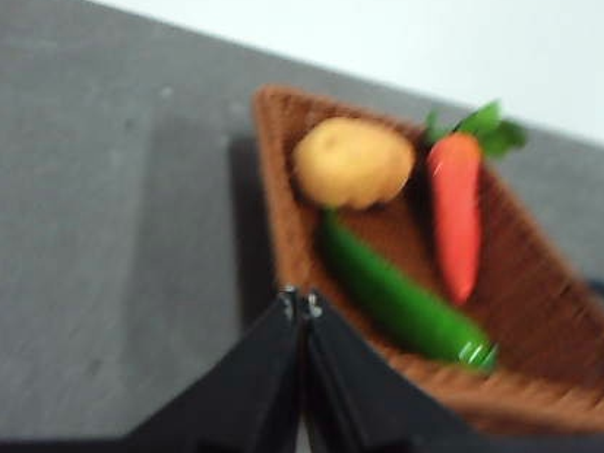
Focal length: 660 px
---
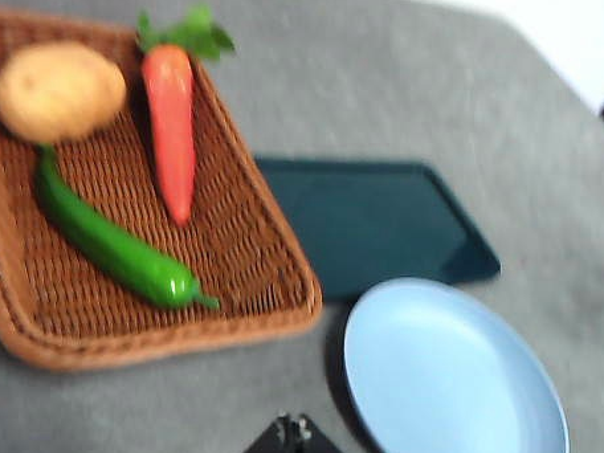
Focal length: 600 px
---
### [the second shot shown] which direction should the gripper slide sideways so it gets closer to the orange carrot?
left

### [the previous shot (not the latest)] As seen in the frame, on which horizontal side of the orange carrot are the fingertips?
left

